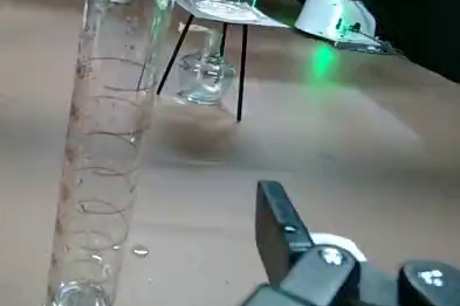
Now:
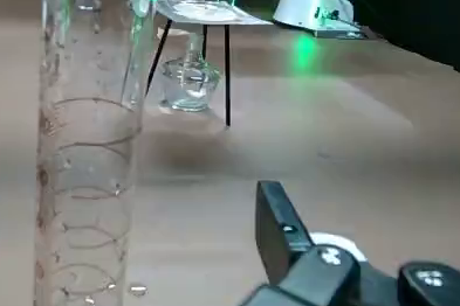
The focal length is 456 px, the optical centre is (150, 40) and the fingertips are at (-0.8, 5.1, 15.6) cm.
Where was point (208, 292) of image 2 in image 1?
[205, 262]
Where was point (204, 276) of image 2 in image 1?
[203, 248]
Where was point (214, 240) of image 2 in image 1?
[215, 219]
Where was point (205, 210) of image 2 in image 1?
[209, 193]
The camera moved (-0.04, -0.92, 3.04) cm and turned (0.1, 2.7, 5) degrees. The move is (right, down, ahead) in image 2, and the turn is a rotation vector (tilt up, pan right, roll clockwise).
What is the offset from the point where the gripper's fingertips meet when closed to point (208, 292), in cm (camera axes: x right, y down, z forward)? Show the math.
In image 1: (205, 262)
Lens distortion: small
Without the rotation = (205, 262) rotated by (-0.1, -2.7, -5) degrees = (202, 257)
Disparity in y = 257 - 292 = -35 px
Pixels from centre = 257 - 40 = 217 px
Depth = (focal length * move down - pixels from centre * move ahead) / disparity = (456 * (-0.92) - 217 * 3.04) / (-35) = (-419.52 - 659.68) / (-35) = -1079.2 / (-35) = 30.8 cm
Right of the camera: about 4.0 cm
Down from the camera: about 17.2 cm
From the fingertips = (right, down, depth) - fingertips = (4.0, 17.2, 30.8) - (-0.8, 5.1, 15.6) = (4.8, 12.1, 15.2) cm
Between the fingers? no
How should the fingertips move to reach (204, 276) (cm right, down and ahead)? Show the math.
In image 1: (203, 248)
Lens distortion: small
Without the rotation = (203, 248) rotated by (-0.1, -2.7, -5) degrees = (199, 243)
Disparity in y = 243 - 276 = -33 px
Pixels from centre = 243 - 40 = 203 px
Depth = (focal length * move down - pixels from centre * move ahead) / disparity = (456 * (-0.92) - 203 * 3.04) / (-33) = (-419.52 - 617.12) / (-33) = -1036.64 / (-33) = 31.4 cm
Right of the camera: about 3.7 cm
Down from the camera: about 16.4 cm
From the fingertips = (right, down, depth) - fingertips = (3.7, 16.4, 31.4) - (-0.8, 5.1, 15.6) = (4.5, 11.3, 15.8) cm
Between the fingers? no
